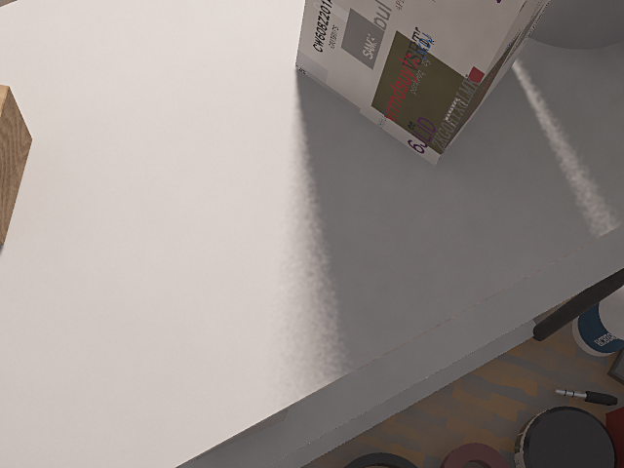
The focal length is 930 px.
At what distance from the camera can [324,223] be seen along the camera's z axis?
358 millimetres

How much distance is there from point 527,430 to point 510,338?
0.303 feet

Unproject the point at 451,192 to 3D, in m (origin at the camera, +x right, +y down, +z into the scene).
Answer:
(0.055, -0.016, 0.367)

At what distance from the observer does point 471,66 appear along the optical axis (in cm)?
30.1

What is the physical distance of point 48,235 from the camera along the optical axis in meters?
0.35

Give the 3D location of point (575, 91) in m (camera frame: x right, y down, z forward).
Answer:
(0.110, -0.060, 0.388)

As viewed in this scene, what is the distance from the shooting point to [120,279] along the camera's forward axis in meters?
0.34

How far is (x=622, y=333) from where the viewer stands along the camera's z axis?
81.0 cm

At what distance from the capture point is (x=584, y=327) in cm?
86.0

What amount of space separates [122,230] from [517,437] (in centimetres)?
58.8

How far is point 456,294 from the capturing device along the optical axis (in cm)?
35.3

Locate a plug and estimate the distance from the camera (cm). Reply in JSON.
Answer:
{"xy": [588, 396], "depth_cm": 85.9}

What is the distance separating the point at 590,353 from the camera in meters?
0.88

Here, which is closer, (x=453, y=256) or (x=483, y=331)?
(x=453, y=256)

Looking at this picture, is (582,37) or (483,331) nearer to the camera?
(582,37)

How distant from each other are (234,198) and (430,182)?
0.08 metres

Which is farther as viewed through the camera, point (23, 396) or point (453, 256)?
point (453, 256)

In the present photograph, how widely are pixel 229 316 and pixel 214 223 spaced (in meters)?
0.04
